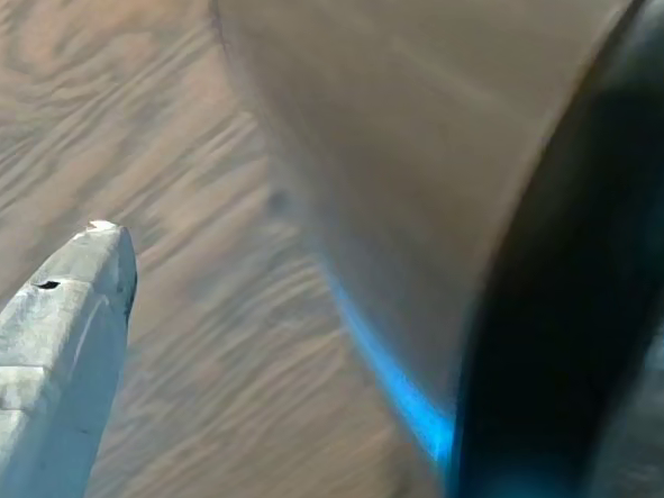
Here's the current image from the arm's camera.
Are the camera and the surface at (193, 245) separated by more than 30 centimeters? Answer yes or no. yes
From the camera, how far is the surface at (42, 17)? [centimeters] Depth: 35.5 centimeters.
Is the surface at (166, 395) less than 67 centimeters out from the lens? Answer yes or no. yes
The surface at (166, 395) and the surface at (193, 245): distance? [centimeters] My estimate is 10.9 centimeters.
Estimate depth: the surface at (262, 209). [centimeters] It's about 42.7 centimeters away.
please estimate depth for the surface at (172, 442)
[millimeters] It's roughly 489 millimeters from the lens.
